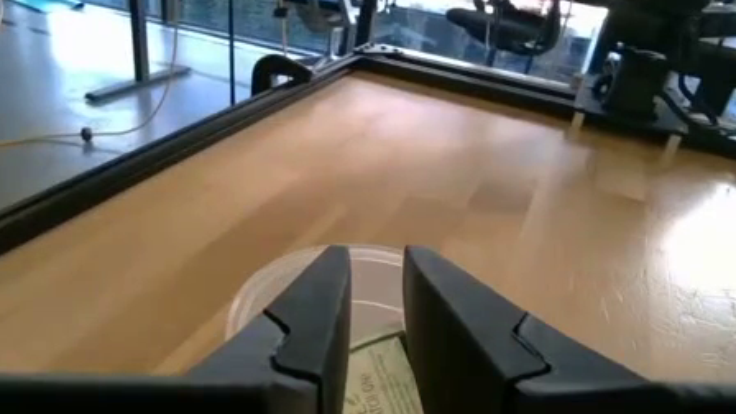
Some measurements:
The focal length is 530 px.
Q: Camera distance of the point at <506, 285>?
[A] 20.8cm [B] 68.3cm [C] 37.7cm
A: [C]
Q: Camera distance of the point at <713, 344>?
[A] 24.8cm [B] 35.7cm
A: [B]
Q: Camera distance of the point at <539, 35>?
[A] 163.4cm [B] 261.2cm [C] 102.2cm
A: [B]
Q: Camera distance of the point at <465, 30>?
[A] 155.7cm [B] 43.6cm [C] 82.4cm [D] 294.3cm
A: [D]
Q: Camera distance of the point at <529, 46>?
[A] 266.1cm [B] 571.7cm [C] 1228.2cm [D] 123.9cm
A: [A]
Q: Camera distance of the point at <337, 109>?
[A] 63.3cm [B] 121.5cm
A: [A]
